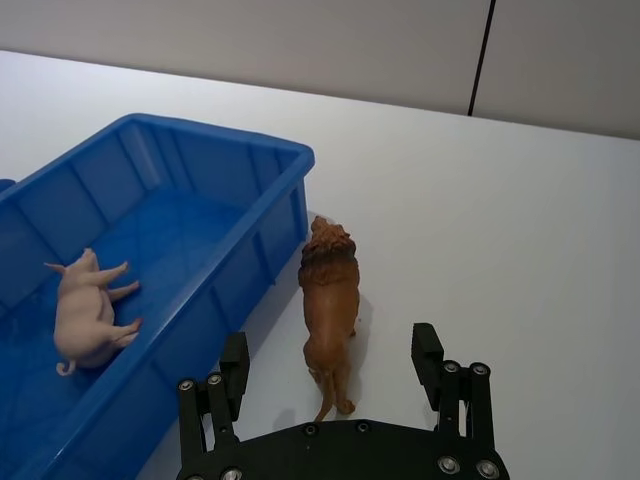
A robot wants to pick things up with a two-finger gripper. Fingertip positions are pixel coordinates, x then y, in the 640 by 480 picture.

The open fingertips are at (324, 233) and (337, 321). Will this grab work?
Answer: No

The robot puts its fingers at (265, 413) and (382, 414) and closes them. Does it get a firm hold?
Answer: No

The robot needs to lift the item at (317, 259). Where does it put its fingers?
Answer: [[281, 363], [377, 270]]

